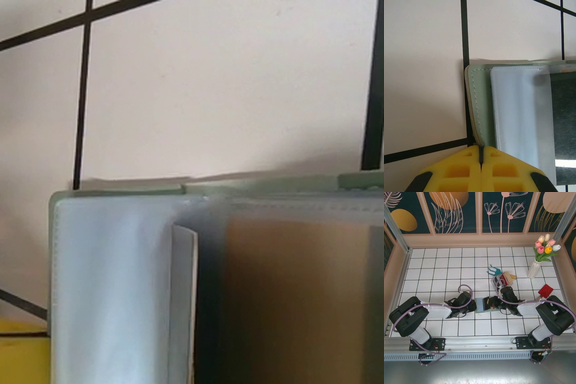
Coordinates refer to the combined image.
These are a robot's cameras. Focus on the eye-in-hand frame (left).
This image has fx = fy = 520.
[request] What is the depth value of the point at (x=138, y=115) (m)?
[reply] About 0.148 m.
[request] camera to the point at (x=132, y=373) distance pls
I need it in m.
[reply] About 0.132 m.
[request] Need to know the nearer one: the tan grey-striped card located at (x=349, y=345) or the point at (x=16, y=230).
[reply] The tan grey-striped card located at (x=349, y=345).
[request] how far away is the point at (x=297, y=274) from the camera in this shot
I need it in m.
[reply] About 0.093 m.
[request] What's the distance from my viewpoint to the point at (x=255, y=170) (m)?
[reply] About 0.117 m.
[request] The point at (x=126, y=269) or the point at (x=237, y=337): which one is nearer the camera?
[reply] The point at (x=237, y=337).
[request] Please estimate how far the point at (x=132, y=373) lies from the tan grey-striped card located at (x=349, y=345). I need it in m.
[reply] About 0.067 m.
